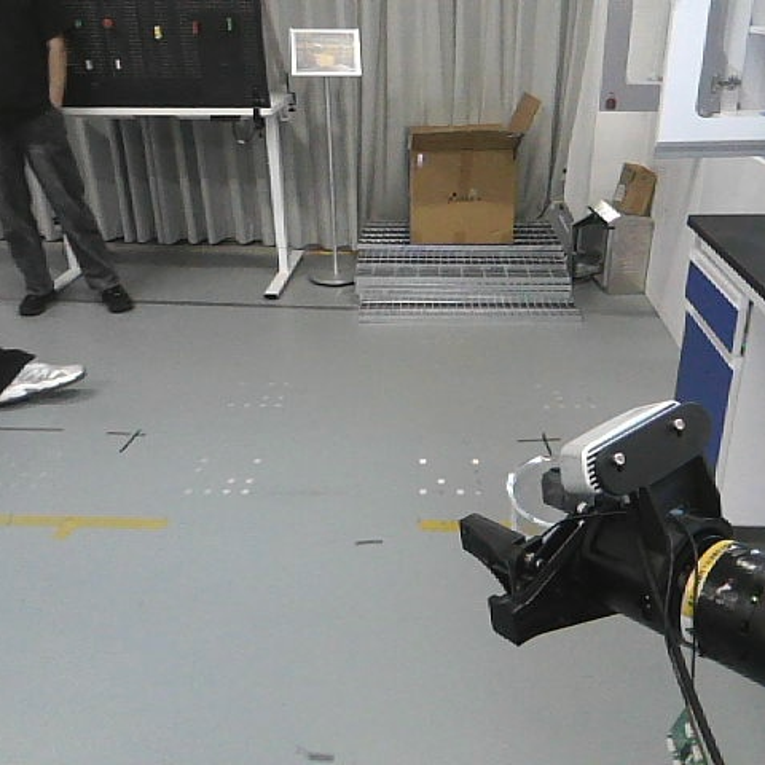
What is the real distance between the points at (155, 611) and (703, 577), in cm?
170.2
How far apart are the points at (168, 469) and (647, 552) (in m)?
2.132
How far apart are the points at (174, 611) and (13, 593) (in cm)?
40.7
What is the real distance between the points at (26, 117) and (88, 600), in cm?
212.7
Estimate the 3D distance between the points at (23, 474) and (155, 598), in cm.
77.2
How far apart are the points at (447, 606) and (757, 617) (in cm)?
159.1
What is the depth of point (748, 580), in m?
0.354
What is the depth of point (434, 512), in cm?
213.4
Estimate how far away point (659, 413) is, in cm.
39.1
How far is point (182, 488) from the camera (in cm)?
229.6
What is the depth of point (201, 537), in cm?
212.2
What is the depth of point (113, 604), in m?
1.905
